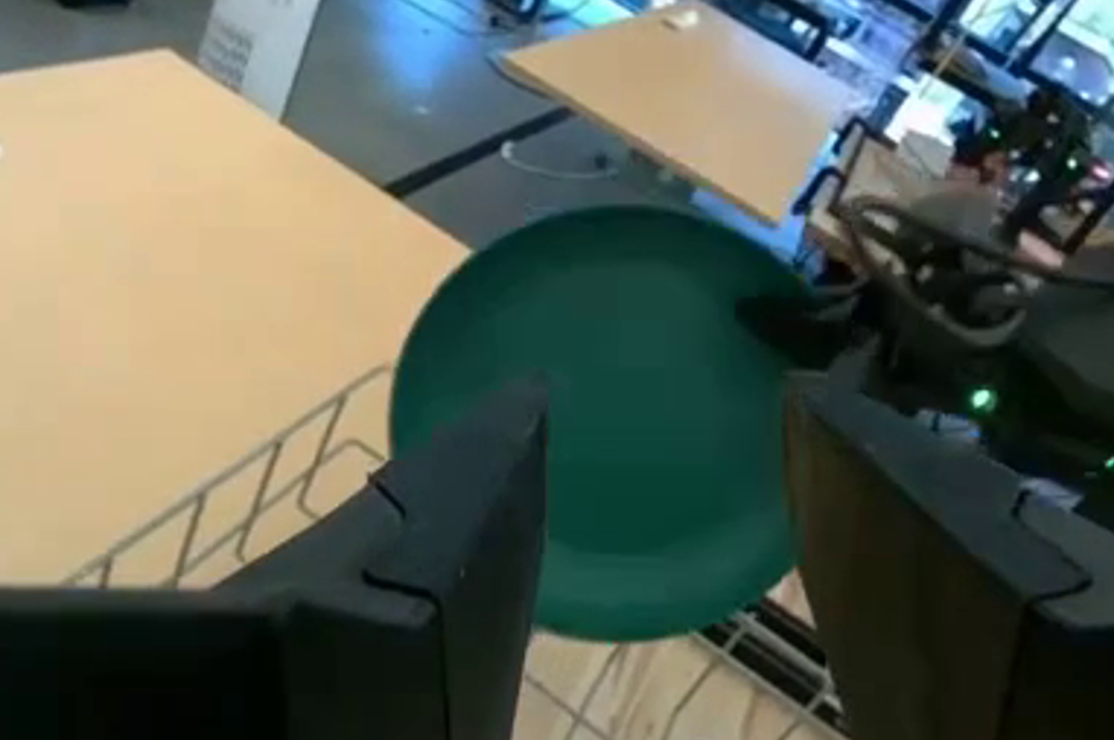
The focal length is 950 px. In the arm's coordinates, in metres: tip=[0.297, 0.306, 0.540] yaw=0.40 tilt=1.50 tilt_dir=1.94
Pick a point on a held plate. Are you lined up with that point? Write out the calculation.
Held plate: pixel (602, 455)
Spot straight below the gripper: below the picture
Error right in the picture ≈ 0.093 m
Error up in the picture ≈ 0.348 m
Picture right, in the arm's axes = (cos(yaw), sin(yaw)) = (cos(0.40), sin(0.40)) = (0.921, 0.389)
Picture up, in the arm's axes = (-sin(yaw), cos(yaw)) = (-0.389, 0.921)
Move = error right × picture right + error up × picture up = 0.093 × (0.921, 0.389) + 0.348 × (-0.389, 0.921) = (-0.050, 0.357) m
Target = tip + move = (0.297, 0.306) + (-0.050, 0.357) = (0.247, 0.663) m
Length of the move = √((-0.050)² + 0.357²) = 0.360 m
Lined up (within 0.02 m)? 0.360 ≥ 0.02, so no
